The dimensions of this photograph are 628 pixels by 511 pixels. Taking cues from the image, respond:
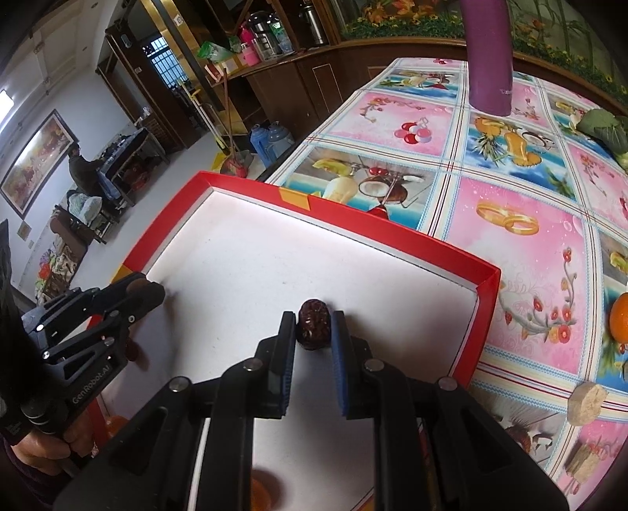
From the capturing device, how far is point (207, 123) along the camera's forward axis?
5.936ft

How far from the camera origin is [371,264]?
0.471 feet

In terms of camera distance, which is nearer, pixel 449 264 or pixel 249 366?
pixel 249 366

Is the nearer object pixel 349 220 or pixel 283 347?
pixel 283 347

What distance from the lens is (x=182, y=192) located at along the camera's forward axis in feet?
0.691

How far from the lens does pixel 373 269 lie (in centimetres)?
14.1

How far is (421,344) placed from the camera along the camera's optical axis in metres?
0.111

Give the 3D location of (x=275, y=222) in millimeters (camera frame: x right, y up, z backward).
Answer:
(-27, 28, -183)

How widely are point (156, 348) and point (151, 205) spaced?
2855mm

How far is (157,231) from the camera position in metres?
0.203

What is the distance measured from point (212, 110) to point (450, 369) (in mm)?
2268

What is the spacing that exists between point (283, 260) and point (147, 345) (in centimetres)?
13.6

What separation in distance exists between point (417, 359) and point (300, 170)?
186mm

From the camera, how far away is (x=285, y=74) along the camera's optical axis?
105.3 cm

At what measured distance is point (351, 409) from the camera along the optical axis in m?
0.061

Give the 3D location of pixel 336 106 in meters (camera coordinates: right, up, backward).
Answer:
(0.147, 0.893, -1.210)

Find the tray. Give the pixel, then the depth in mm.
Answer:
[353, 221], 142 mm

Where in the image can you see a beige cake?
[587, 399]

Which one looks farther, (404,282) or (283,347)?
(404,282)
